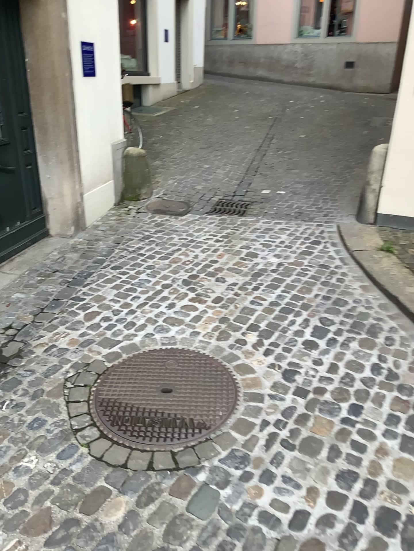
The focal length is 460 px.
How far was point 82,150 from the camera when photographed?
4.17 metres

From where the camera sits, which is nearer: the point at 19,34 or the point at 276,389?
the point at 276,389

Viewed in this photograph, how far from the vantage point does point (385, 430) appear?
2018 mm

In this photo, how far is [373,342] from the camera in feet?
8.68

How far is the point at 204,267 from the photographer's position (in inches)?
140

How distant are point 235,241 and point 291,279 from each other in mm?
857

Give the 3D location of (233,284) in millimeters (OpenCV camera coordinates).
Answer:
(191, 105, 3271)

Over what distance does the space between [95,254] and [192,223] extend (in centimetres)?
109

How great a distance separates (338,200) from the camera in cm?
495

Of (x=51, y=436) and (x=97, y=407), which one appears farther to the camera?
(x=97, y=407)

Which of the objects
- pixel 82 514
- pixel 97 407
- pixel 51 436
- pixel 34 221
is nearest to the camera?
pixel 82 514

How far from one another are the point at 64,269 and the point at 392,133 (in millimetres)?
2947

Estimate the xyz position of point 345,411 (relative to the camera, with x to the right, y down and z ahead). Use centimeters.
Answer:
(64, 66, 212)

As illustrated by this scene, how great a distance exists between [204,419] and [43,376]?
87cm

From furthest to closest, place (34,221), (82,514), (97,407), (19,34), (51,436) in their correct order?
(34,221)
(19,34)
(97,407)
(51,436)
(82,514)

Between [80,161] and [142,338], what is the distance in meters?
2.12

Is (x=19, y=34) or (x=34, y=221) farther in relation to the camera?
(x=34, y=221)

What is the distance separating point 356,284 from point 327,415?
1404 mm

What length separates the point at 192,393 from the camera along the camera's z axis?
7.36 ft

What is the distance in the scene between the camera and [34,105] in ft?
12.0

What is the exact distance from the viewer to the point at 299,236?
4.10 m

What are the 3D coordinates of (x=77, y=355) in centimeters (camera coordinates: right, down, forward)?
(-70, 47, 251)

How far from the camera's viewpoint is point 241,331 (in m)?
2.73
